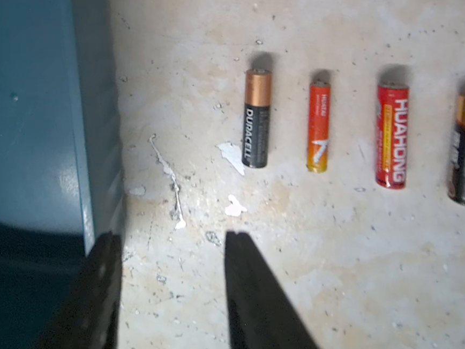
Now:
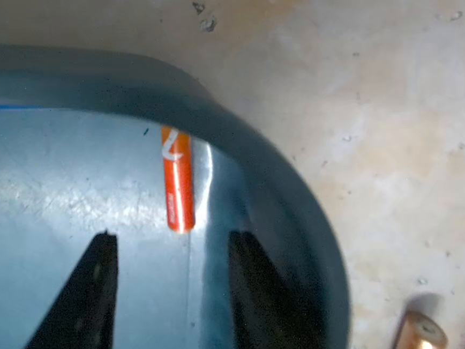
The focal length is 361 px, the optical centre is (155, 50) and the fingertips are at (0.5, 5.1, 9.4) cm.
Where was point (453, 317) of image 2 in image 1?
[290, 71]
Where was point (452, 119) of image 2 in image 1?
out of view
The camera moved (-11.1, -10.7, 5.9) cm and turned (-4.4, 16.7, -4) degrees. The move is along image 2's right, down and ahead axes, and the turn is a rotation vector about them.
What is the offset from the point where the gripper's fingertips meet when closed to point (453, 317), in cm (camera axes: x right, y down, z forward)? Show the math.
Same point in image 1: (290, 71)
Lens distortion: small
With the camera's turn undone = (290, 71) rotated by (4.4, -16.7, 4) degrees = (178, 48)
Parallax in x = 178 - 453 = -275 px
Pixels from centre = 178 - 155 = 23 px
Depth = (focal length * move right - pixels from centre * move ahead) / parallax = (361 * (-11.1) - 23 * 5.9) / (-275) = (-4007.1 - 135.7) / (-275) = -4142.8 / (-275) = 15.1 cm
Right of the camera: about 12.5 cm
Down from the camera: about 10.5 cm
Offset = (right, down, depth) - fingertips = (12.5, 10.5, 15.1) - (0.5, 5.1, 9.4) = (12.0, 5.4, 5.7) cm
Between the fingers? no
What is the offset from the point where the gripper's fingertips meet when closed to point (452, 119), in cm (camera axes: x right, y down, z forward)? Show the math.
Same point in image 1: out of view, so can't triangulate
Estimated depth: about 13.3 cm
Right of the camera: about 11.0 cm
Down from the camera: about 2.4 cm
Offset = (right, down, depth) - fingertips = (11.0, 2.4, 13.3) - (0.5, 5.1, 9.4) = (10.5, -2.7, 3.9) cm
Between the fingers? no
